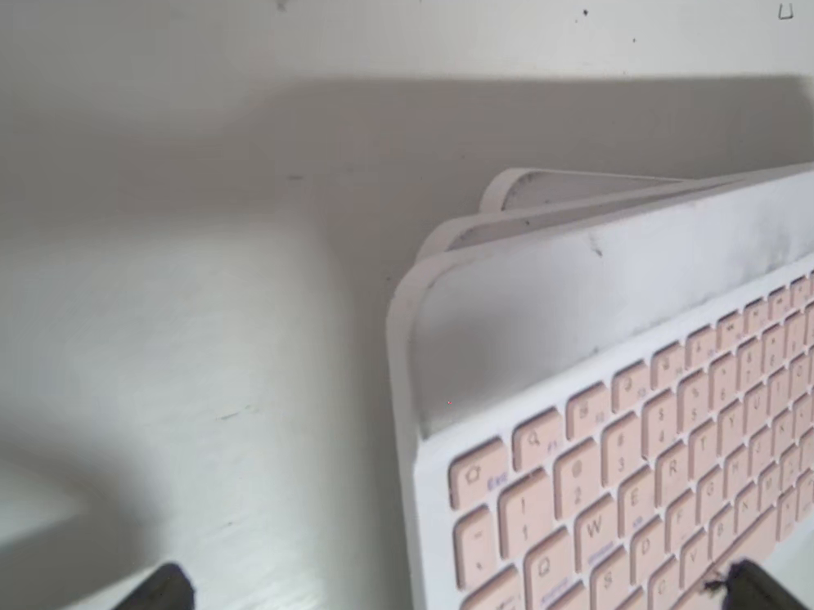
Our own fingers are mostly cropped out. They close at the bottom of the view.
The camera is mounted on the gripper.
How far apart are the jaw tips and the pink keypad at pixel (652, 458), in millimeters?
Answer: Around 71 mm, I'd say.
